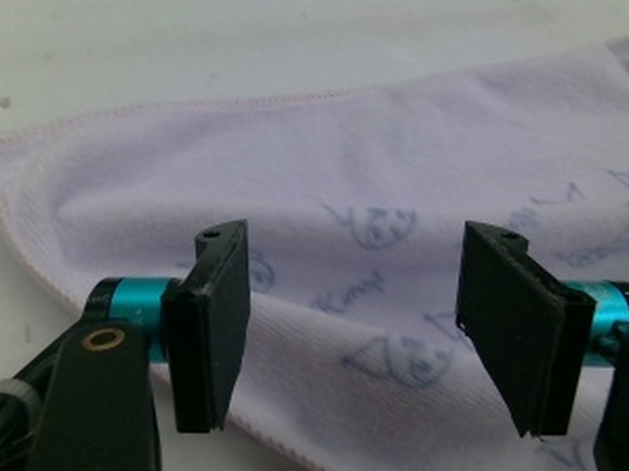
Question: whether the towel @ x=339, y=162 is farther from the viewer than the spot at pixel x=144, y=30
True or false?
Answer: false

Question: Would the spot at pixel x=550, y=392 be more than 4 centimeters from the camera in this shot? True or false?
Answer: true

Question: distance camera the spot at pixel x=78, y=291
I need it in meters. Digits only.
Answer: 0.123

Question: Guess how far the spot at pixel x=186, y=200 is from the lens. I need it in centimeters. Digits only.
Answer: 14.6

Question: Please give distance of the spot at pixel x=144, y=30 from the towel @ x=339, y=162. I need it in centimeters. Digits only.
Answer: 12.0

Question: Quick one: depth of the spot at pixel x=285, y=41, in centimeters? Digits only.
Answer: 23.3

